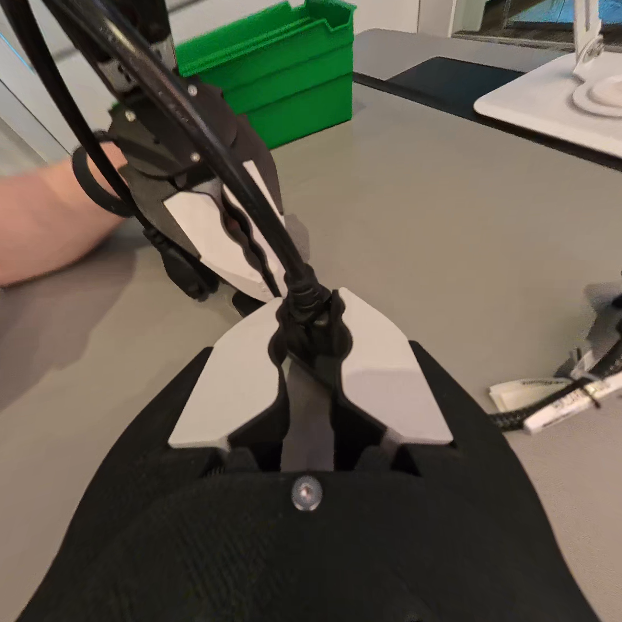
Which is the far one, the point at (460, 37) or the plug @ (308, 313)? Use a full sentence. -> For the point at (460, 37) versus the plug @ (308, 313), the deeper object is the point at (460, 37).
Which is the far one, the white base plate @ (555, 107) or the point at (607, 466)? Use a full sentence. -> For the white base plate @ (555, 107) versus the point at (607, 466), the deeper object is the white base plate @ (555, 107).
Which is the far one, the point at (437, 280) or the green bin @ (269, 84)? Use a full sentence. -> For the point at (437, 280) versus the green bin @ (269, 84), the deeper object is the green bin @ (269, 84).
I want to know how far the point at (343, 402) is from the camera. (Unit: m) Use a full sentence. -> The distance from the camera to the point at (343, 402) is 0.073 meters.
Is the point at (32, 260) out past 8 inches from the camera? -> Yes
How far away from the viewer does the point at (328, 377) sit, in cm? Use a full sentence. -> Measured from the camera, the point at (328, 377) is 15.3 centimeters away.
